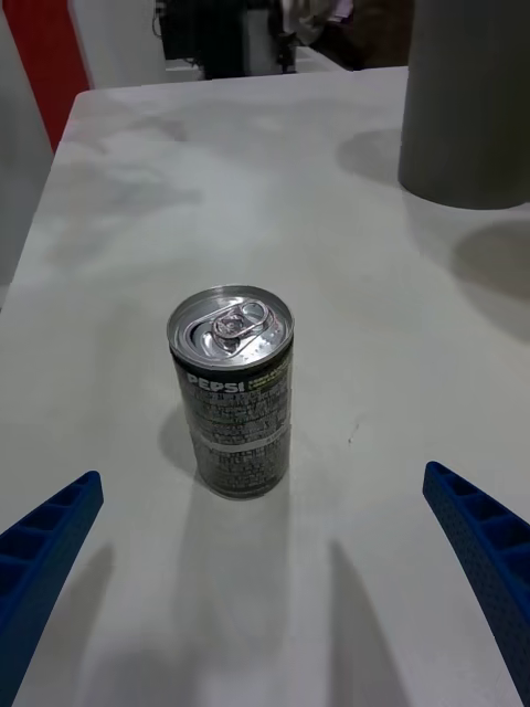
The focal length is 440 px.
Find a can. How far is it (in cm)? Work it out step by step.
Pixel: (232, 408)
Endpoints: (180, 392), (290, 392)
Span in pixels = 290 - 180 = 110 px
Real span ≈ 4.8 cm
Depth = focal length × real span / span in pixels = 440 × 4.8 / 110 = 19.2 cm
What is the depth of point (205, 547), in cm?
20.9
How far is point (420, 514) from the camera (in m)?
0.221
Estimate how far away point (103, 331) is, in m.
0.329
